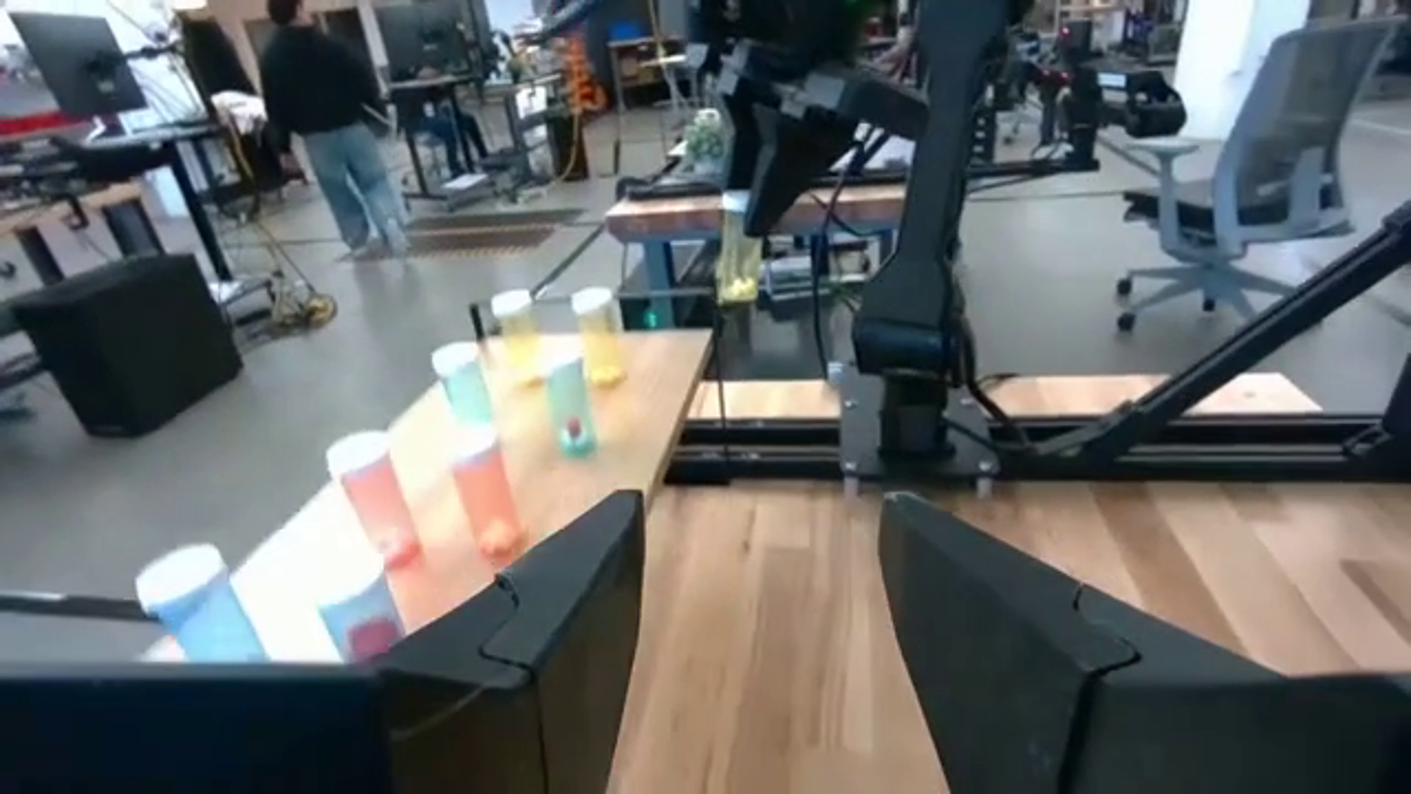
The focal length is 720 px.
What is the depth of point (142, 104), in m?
3.420
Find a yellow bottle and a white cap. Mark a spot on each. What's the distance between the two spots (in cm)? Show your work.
Yellow bottle: at (741, 250), depth: about 40.0 cm
White cap: at (188, 565), depth: about 26.0 cm
Gap in the image plane: about 25.5 cm
Depth gap = 40.0 - 26.0 = 14.0 cm
Straight-line distance = sqrt(gap in the image plane^2 + depth gap^2) = sqrt(25.5^2 + 14.0^2) = 29.1 cm
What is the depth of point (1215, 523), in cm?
51.8
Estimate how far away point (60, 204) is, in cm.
287.4
